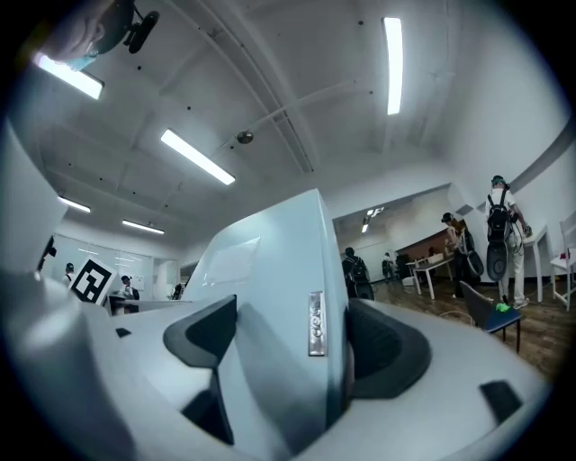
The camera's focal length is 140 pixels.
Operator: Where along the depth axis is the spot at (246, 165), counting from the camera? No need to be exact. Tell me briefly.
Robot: It's roughly 2.8 meters from the lens.
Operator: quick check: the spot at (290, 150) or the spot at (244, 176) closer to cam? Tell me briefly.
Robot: The spot at (290, 150) is closer to the camera.
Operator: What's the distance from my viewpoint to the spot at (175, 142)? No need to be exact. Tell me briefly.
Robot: 1.2 meters, roughly.
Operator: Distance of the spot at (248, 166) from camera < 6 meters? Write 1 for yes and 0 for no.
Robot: 1
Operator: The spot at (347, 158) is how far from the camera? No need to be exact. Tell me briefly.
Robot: Its depth is about 2.7 meters.
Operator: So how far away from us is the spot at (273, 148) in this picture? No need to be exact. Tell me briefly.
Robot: Its depth is about 2.5 meters.
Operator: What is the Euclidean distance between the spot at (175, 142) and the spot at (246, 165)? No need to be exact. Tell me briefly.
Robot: I'd say 1.7 meters.
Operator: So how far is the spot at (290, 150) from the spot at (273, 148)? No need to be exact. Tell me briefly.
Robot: It's about 0.4 meters.
